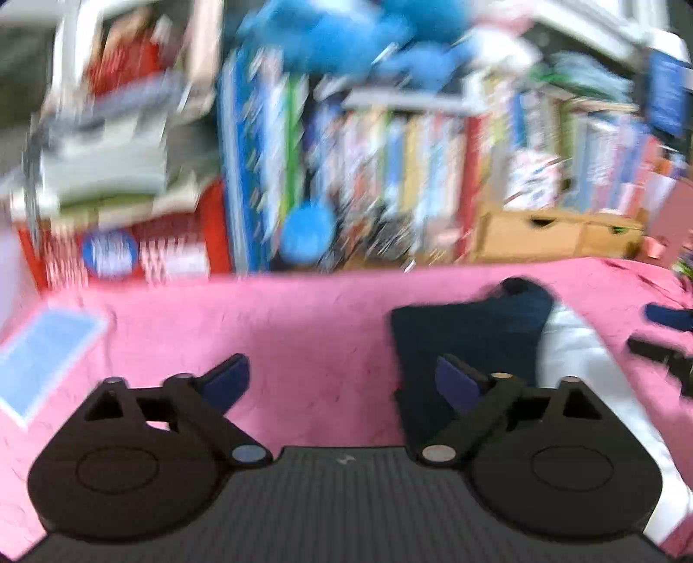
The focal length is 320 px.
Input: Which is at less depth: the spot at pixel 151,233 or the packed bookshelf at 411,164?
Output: The spot at pixel 151,233
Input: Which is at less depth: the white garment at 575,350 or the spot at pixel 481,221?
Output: The white garment at 575,350
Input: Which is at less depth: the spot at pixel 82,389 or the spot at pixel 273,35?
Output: The spot at pixel 82,389
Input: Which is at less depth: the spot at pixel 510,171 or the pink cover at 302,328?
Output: The pink cover at 302,328
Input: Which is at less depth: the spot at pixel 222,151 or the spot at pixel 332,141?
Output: The spot at pixel 222,151
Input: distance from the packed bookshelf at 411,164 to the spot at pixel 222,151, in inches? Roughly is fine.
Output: 10 inches
